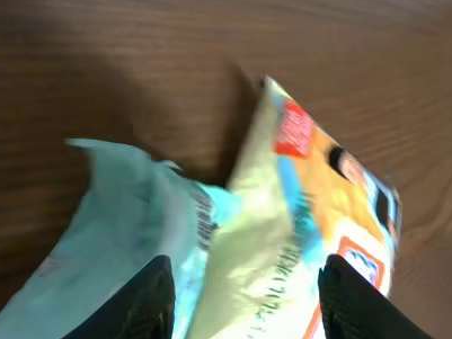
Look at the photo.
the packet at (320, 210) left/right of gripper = right
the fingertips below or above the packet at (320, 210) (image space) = below
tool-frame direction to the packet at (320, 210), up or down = down
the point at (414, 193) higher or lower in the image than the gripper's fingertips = higher
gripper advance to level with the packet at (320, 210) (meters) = 0.06
